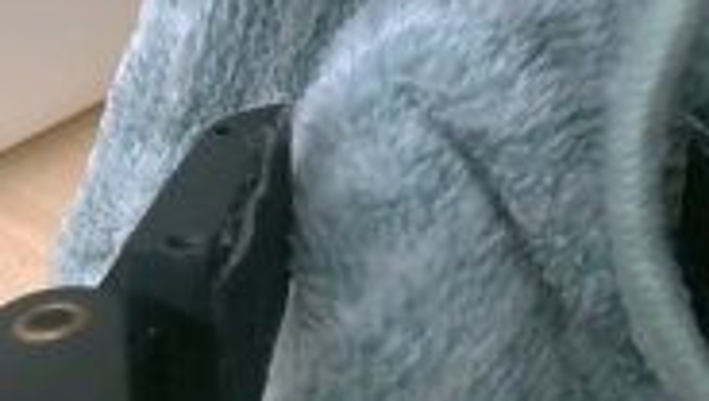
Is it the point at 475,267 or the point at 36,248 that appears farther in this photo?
the point at 36,248

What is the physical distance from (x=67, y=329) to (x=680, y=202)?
61 mm

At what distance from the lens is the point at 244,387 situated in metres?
0.079

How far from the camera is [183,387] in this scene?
7.3 cm

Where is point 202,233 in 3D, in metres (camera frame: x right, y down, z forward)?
(-0.013, 0.003, 0.074)

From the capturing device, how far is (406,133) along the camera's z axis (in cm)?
8.5

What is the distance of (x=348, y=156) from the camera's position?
88 mm

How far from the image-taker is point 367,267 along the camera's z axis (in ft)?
0.290

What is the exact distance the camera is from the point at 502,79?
0.268 feet

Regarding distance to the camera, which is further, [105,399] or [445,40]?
[445,40]

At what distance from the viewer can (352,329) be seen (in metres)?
0.090

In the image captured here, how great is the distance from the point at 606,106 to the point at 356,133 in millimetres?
26

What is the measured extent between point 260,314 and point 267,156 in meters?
0.016

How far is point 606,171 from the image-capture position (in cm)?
8.2

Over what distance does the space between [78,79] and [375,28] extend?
0.355 ft

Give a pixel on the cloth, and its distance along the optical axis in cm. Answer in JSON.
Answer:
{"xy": [525, 36], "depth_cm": 8.1}

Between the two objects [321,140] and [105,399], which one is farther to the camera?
[321,140]

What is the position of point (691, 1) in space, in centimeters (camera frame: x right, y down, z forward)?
(3.2, -1.9, 7.7)
